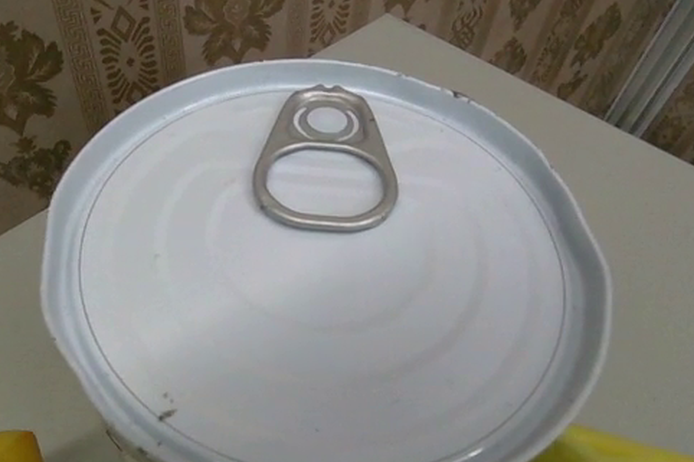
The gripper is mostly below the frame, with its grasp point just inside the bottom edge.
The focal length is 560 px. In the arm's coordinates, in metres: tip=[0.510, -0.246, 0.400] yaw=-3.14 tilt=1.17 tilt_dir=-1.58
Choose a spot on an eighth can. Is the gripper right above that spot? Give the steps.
Eighth can: pixel (321, 291)
Going straight down, the gripper lands at: (279, 453)
Error right in the picture ≈ 0.004 m
Error up in the picture ≈ 0.007 m
Picture right, in the arm's axes = (cos(yaw), sin(yaw)) = (cos(-3.14), sin(-3.14)) = (-1.000, -0.002)
Picture up, in the arm's axes = (-sin(yaw), cos(yaw)) = (0.002, -1.000)
Move = error right · picture right + error up · picture up = 0.004 · (-1.000, -0.002) + 0.007 · (0.002, -1.000) = (-0.004, -0.007) m
Target = tip + move = (0.510, -0.246) + (-0.004, -0.007) = (0.506, -0.253) m
Length of the move = √((-0.004)² + (-0.007)²) = 0.008 m
Lined up (within 0.02 m)? 0.008 < 0.02, so yes
